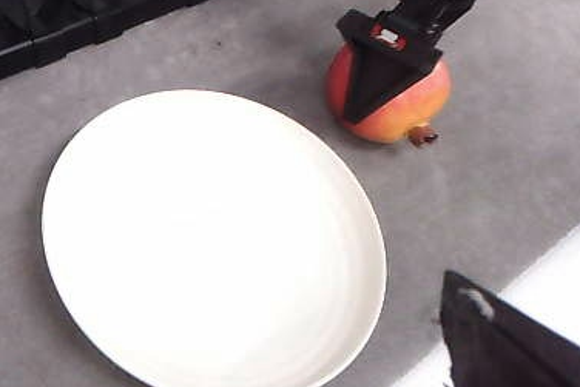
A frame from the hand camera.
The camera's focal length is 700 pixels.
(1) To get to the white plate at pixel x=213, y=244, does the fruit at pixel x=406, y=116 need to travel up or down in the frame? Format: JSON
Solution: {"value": "down"}
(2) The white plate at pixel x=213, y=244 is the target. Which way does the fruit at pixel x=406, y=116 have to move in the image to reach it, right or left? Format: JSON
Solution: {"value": "left"}
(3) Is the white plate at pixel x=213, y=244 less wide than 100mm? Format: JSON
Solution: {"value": false}
